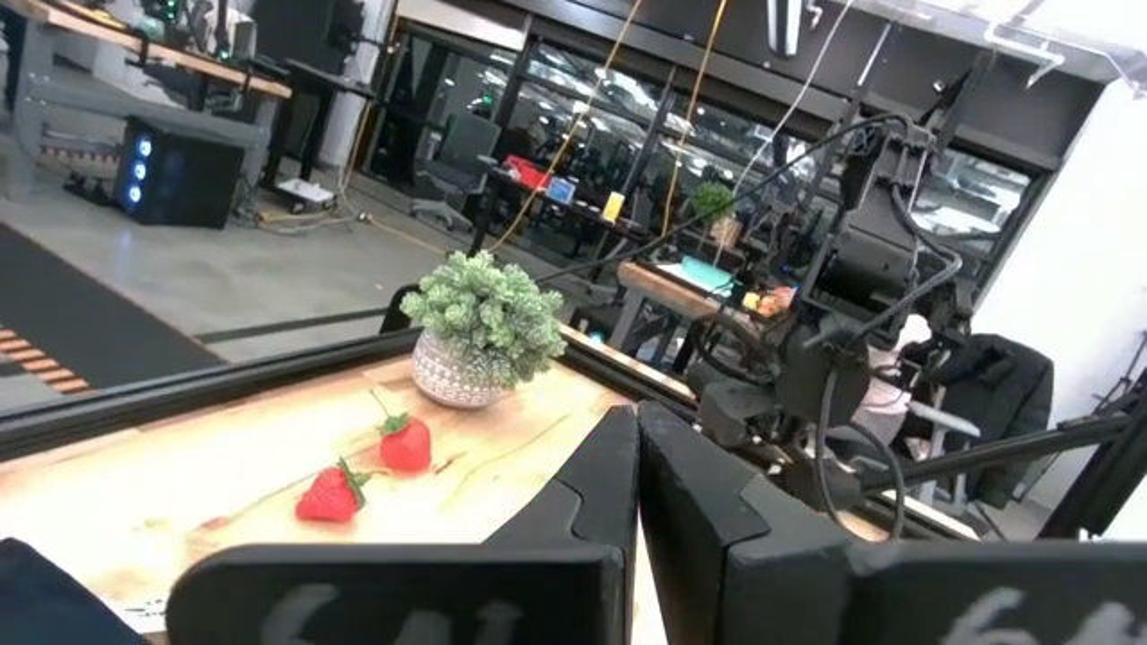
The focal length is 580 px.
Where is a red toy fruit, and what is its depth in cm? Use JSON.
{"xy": [332, 500], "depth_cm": 34.3}
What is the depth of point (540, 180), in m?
4.470
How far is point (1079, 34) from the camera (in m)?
3.582
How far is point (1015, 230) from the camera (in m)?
3.830
